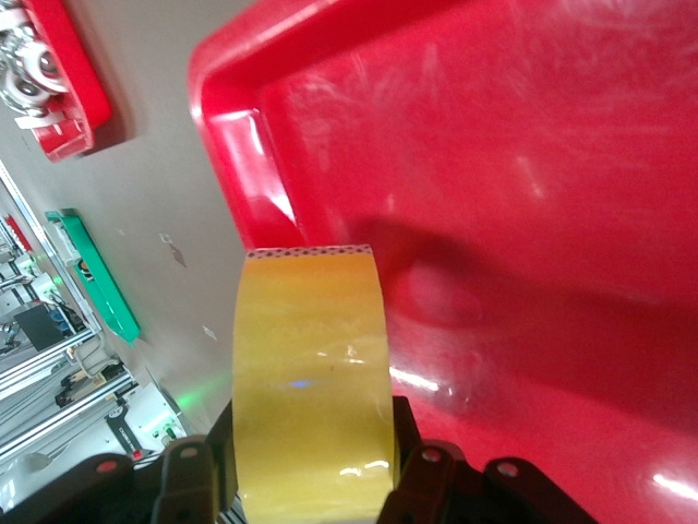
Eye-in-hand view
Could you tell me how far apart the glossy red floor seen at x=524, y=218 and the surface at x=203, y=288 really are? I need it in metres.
Roughly 0.388 m
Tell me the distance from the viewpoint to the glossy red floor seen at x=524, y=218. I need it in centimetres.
Roughly 14.7 cm
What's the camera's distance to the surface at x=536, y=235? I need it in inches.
Roughly 5.8 in
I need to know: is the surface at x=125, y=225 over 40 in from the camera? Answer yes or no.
No
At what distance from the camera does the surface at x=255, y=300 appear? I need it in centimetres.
Roughly 14.0 cm
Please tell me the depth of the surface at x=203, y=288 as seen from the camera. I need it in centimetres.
Roughly 46.2 cm
